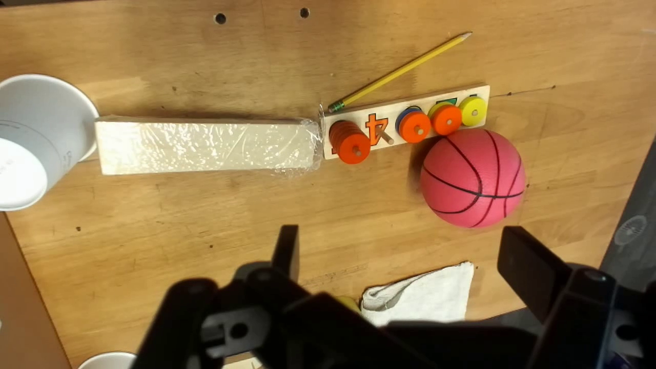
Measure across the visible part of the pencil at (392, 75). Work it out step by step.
Actual span ≈ 18.3 cm
Edges: (328, 111), (471, 33)
Span in pixels = √((471 - 328)² + (111 - 33)²) = 163 px
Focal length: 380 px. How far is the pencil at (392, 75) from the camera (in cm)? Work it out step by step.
Distance from the camera = focal length · actual span / span in pixels = 380 · 18.3 / 163 = 42.7 cm
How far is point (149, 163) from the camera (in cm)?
36.1
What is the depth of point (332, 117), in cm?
41.7
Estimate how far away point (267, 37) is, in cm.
36.9
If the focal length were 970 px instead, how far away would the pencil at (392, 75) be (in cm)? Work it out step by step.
Distance from the camera = focal length · actual span / span in pixels = 970 · 18.3 / 163 = 108.9 cm
